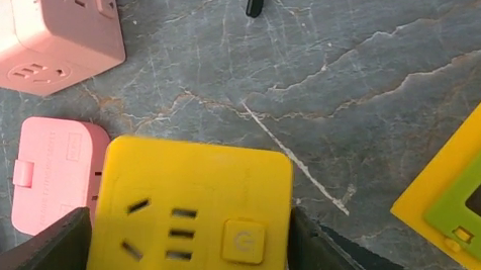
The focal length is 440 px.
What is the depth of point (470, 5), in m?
0.161
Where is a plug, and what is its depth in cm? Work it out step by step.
Location: (185, 268)
Edges: (93, 230), (285, 252)
Apparent size = √((285 − 93)² + (252 − 230)²) = 193 px
Real size ≈ 5.6 cm
Depth = focal length × real size / apparent size = 440 × 5.6 / 193 = 12.8 cm
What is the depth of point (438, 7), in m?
0.166
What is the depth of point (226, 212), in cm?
12.7
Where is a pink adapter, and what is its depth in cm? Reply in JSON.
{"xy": [30, 0], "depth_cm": 18.3}
